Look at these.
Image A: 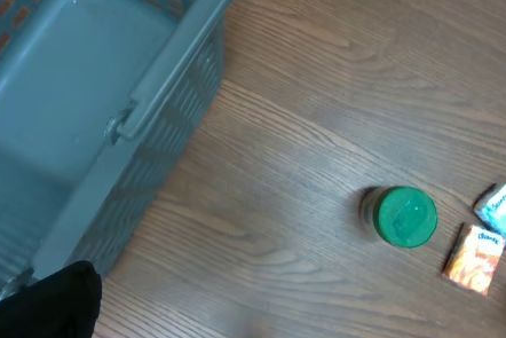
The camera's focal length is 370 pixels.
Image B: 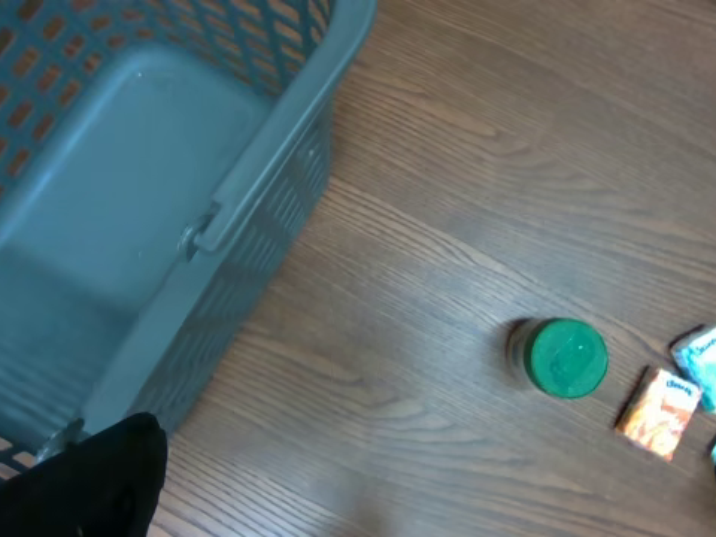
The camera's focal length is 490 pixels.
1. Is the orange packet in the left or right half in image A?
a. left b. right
b.
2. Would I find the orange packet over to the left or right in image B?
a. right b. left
a.
